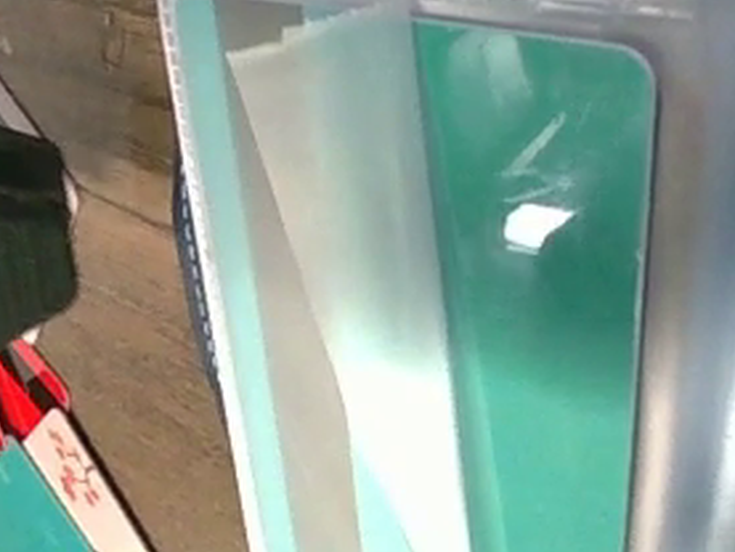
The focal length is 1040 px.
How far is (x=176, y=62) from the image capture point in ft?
0.367

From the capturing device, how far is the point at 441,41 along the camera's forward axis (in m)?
0.086

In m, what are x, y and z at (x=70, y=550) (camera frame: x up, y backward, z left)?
(-0.064, -0.235, 0.069)

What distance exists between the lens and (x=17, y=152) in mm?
148

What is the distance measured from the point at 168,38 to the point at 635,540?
7.0 cm

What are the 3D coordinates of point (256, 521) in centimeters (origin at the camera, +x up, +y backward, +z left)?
(-3.4, -14.2, 1.6)

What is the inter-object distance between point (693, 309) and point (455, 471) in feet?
0.114

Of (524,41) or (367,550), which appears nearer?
(524,41)

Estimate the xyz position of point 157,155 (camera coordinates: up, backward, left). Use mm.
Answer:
(17, -148, 30)

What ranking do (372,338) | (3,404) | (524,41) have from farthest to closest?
(3,404)
(372,338)
(524,41)

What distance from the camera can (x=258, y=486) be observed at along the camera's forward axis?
5.42 inches

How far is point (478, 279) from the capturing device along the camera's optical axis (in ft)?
0.307

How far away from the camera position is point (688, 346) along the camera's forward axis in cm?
8.2

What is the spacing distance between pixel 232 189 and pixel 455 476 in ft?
0.129

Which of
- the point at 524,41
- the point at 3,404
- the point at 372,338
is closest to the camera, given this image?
the point at 524,41

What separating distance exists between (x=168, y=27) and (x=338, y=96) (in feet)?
0.083

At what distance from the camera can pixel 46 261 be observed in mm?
137

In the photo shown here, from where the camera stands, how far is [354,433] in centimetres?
11.6

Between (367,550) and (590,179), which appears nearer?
(590,179)

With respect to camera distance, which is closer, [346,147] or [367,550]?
[346,147]

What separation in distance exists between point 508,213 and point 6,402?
17.5 cm

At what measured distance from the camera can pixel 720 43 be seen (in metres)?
0.071

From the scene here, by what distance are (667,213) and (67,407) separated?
0.514 ft
